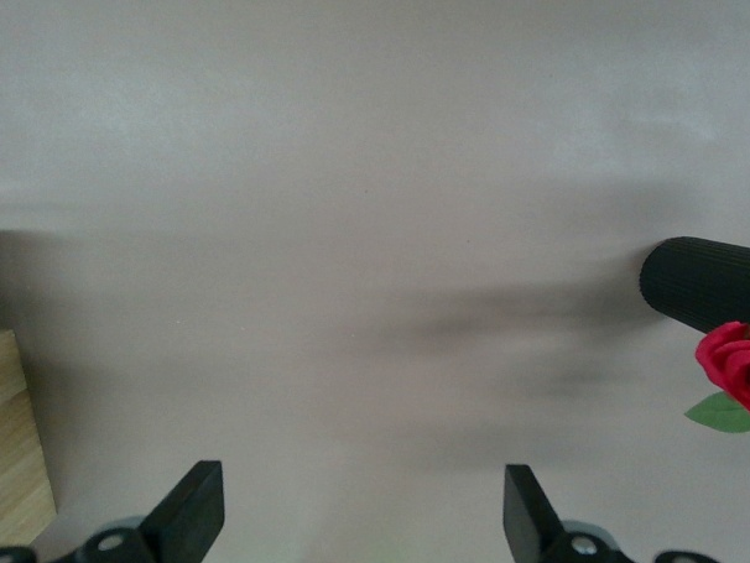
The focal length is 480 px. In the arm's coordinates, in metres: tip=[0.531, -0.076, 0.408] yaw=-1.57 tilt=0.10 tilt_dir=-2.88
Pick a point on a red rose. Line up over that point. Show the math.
Red rose: at (746, 365)
Where the gripper would land: (377, 275)
Gap right in the image ≈ 0.184 m
Gap up in the image ≈ 0.010 m (measured in the arm's xy plane; from this camera angle, the point appears below the landing spot)
Image right, in the arm's axes = (cos(yaw), sin(yaw)) = (cos(-1.57), sin(-1.57)) = (0.001, -1.000)
Image up, in the arm's axes = (-sin(yaw), cos(yaw)) = (1.000, 0.001)
Move = gap right × image right + gap up × image up = 0.184 × (0.001, -1.000) + 0.010 × (1.000, 0.001) = (0.010, -0.184) m
Goal = tip + move = (0.531, -0.076) + (0.010, -0.184) = (0.541, -0.260) m
Distance to move = √(0.010² + (-0.184)²) = 0.184 m
Lined up already (within 0.02 m)? 0.184 ≥ 0.02, so no
